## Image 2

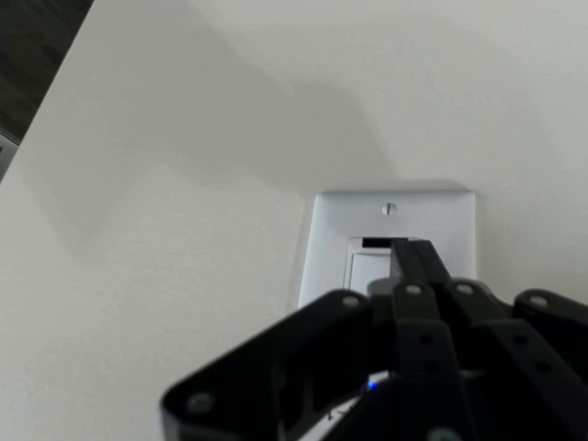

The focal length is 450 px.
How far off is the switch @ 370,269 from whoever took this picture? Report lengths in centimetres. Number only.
19.7
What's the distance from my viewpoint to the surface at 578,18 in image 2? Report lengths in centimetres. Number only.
23.0
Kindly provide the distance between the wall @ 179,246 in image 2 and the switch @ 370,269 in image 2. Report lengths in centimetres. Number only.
10.1
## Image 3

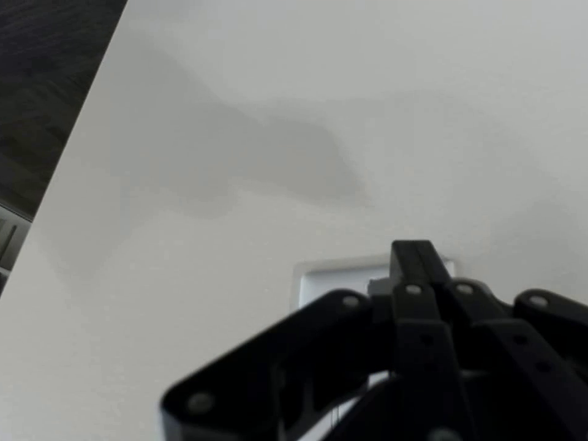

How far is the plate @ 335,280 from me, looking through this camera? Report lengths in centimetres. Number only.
22.4
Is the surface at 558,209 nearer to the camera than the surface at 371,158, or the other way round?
surface at 558,209
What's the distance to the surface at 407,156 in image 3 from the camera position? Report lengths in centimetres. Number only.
24.8
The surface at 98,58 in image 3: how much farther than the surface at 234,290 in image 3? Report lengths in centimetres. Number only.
121.5
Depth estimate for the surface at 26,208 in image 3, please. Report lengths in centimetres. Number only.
230.3
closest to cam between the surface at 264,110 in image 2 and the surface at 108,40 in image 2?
surface at 264,110 in image 2
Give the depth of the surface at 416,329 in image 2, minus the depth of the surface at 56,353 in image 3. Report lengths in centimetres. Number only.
-16.8
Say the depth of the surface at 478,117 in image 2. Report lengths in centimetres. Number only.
22.0
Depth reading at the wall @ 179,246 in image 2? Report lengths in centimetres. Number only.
23.7
